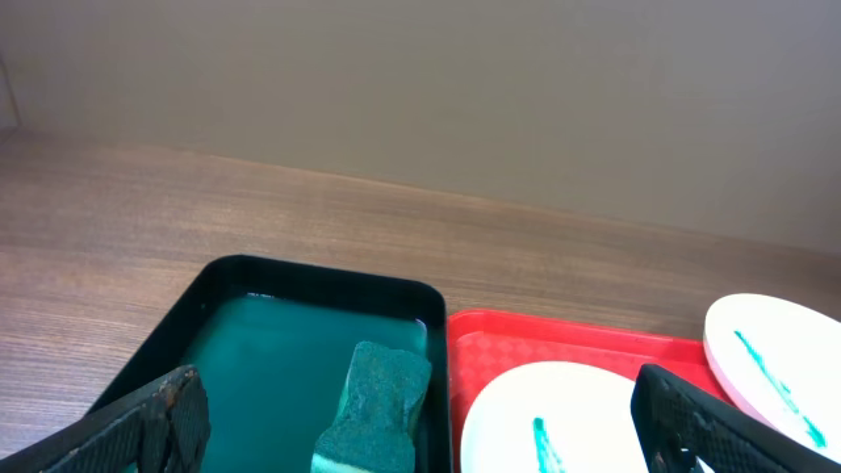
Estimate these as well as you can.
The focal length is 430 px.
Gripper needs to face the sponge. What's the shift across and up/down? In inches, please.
Left: 1.2 in; down: 5.1 in.
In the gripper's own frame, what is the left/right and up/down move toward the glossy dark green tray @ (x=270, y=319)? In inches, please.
Left: 4.7 in; down: 5.3 in.
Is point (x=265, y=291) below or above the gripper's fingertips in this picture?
Above.
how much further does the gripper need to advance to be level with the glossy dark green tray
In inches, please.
About 8.0 in.
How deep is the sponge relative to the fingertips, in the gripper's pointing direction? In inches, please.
About 3.4 in.
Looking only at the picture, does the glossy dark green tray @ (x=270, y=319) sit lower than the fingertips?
No.
